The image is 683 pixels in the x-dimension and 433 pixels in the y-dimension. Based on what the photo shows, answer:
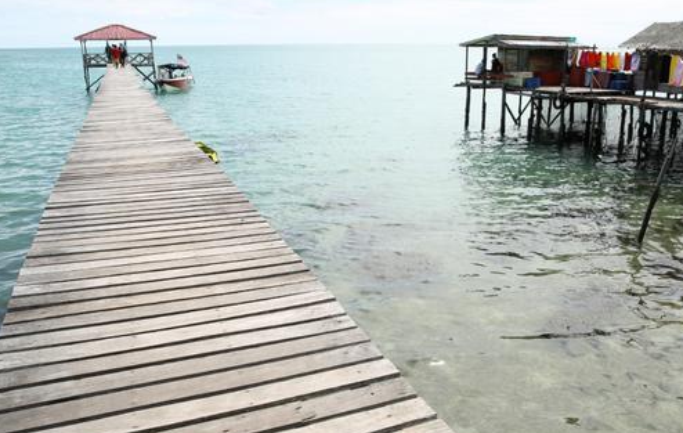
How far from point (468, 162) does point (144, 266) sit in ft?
66.3

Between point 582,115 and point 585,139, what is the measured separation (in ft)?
38.2

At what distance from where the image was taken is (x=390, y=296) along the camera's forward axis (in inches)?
428

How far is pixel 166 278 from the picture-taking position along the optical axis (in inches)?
242

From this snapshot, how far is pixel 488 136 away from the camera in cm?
3261

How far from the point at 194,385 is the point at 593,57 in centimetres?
2908

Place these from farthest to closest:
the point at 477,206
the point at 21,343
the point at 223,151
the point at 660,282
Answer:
the point at 223,151, the point at 477,206, the point at 660,282, the point at 21,343

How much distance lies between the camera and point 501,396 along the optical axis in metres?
7.68

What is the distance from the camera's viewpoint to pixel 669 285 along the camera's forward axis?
11.0 m

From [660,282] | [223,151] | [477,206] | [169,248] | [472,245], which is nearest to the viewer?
[169,248]

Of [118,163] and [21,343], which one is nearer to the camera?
[21,343]

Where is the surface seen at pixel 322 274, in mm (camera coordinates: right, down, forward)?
(-378, 1198, 12062)

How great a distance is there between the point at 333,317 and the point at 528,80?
26737 millimetres

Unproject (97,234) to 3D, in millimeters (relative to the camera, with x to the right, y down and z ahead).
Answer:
(-3110, 231, 7628)

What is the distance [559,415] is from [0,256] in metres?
11.7

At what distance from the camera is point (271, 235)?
750 cm

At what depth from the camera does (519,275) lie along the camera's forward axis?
11674 millimetres

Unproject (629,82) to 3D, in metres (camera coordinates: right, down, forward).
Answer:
(13.36, -6.21, 26.50)

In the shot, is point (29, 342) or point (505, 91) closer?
point (29, 342)

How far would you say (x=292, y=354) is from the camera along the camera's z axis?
455 centimetres

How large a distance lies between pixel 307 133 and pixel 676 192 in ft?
70.0

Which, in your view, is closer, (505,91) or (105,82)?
(505,91)

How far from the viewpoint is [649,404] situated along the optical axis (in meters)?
7.31
